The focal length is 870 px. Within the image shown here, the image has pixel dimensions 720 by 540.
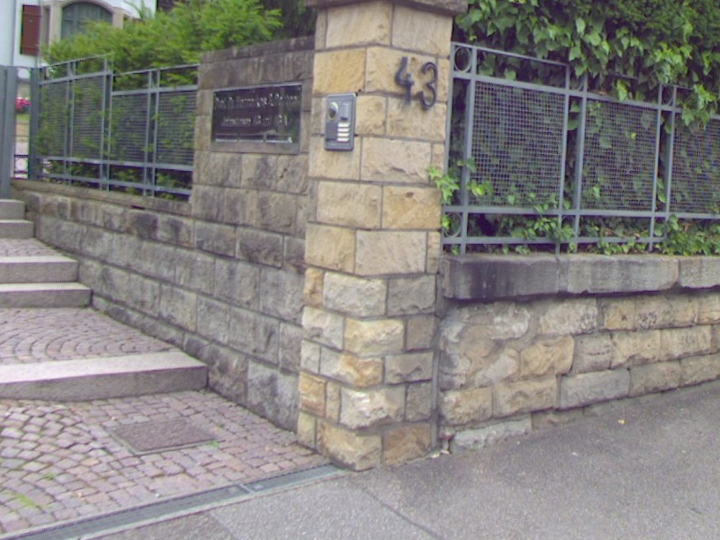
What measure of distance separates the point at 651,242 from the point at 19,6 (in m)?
29.1

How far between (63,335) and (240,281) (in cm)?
139

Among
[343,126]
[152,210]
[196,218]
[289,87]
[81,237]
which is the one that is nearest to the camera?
[343,126]

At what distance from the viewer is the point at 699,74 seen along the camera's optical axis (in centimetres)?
539

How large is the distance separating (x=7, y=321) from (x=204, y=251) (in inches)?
59.7

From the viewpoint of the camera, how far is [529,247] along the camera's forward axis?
182 inches

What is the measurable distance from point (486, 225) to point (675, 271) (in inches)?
49.2

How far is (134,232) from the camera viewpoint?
6265 mm

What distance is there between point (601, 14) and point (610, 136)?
0.68 m

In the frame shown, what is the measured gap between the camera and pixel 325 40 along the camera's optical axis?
4.15 metres

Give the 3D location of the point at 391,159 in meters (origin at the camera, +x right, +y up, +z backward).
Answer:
(0.15, 0.49, -3.95)

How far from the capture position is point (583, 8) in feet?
15.3

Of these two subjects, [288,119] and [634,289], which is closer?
[288,119]

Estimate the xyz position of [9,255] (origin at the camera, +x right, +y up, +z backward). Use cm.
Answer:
(-271, 12, -698)

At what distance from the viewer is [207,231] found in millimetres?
5304

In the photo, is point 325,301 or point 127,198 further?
point 127,198

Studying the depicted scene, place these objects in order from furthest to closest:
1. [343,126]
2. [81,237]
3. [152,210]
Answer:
[81,237] → [152,210] → [343,126]

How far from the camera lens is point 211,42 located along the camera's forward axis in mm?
5673

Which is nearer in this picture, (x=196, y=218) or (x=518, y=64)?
(x=518, y=64)

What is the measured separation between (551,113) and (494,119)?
1.06 ft

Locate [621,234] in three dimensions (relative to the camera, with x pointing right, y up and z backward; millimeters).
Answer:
(1546, 201, -5076)

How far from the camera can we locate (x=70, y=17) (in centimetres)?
2973

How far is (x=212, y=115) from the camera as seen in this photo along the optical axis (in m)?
5.25
